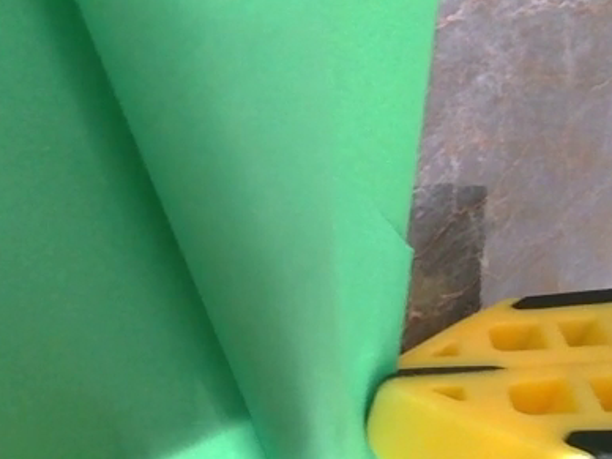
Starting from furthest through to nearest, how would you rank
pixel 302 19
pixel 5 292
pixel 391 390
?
pixel 391 390, pixel 302 19, pixel 5 292

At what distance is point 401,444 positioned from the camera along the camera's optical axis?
118mm

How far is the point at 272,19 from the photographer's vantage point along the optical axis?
8.4 cm

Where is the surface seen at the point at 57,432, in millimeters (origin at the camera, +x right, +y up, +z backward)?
(-33, -27, -77)

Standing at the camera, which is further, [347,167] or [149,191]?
[347,167]

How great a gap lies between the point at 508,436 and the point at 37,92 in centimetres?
8.7

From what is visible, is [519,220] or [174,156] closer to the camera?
[174,156]

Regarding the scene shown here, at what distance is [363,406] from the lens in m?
0.122

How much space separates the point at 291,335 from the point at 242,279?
1.5 cm

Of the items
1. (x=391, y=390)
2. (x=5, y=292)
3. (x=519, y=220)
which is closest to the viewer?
(x=5, y=292)

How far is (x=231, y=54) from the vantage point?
0.080 m

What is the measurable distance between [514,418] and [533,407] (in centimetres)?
1.3

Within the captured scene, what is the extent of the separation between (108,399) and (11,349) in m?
0.017

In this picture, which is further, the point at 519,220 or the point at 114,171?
the point at 519,220

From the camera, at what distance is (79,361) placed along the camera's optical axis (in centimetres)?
7.7

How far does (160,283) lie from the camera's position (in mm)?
83

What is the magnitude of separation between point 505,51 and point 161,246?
3.27 inches

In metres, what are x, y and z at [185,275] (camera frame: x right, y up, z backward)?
(-0.017, -0.006, -0.086)

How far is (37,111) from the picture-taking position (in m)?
0.066

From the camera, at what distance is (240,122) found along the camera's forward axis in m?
0.084

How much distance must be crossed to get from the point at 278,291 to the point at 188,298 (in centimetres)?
1.6

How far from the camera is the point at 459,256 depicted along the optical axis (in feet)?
0.454

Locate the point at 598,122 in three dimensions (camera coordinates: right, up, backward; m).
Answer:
(0.074, 0.027, -0.169)
